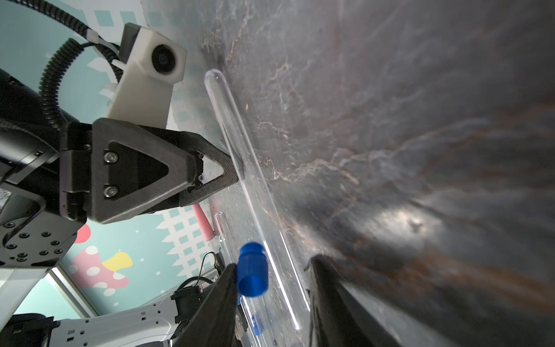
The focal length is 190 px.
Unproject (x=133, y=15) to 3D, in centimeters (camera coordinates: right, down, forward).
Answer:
(-35.6, -36.2, 49.4)

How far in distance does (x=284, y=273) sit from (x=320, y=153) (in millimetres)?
103

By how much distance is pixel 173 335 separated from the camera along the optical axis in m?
0.410

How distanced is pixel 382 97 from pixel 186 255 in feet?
2.954

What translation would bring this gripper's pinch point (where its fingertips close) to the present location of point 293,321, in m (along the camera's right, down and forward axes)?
(0.016, 0.065, 0.062)

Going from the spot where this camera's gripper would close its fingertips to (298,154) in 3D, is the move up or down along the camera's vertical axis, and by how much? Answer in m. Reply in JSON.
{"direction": "up", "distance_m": 0.056}

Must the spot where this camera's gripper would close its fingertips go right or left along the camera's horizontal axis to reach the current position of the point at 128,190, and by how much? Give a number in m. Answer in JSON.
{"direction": "left", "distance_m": 0.103}

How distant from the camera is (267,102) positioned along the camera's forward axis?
0.094m

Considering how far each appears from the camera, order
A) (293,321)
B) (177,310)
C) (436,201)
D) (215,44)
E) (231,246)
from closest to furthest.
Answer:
(436,201)
(215,44)
(293,321)
(231,246)
(177,310)

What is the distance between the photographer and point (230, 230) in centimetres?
28.5

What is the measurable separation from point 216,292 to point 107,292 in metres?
0.876

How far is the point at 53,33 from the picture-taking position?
0.433 m

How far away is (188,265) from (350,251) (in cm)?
89.6

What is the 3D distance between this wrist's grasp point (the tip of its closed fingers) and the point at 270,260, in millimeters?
67

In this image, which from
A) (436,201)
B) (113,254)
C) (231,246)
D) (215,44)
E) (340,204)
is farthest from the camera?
(113,254)

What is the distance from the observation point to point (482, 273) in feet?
0.133

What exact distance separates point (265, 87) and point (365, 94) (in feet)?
0.173

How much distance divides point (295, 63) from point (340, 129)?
2.8 cm

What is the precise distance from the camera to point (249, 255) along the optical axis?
0.090 metres

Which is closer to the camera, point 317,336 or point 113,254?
point 317,336

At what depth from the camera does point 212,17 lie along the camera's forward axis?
0.397 feet

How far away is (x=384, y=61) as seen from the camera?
45 millimetres

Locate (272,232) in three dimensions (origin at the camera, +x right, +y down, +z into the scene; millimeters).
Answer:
(0, 42, 138)

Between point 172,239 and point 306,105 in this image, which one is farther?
point 172,239

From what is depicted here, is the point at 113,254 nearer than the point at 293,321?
No

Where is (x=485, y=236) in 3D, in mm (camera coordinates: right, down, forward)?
(42, 13, 38)

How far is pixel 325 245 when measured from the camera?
8.7 cm
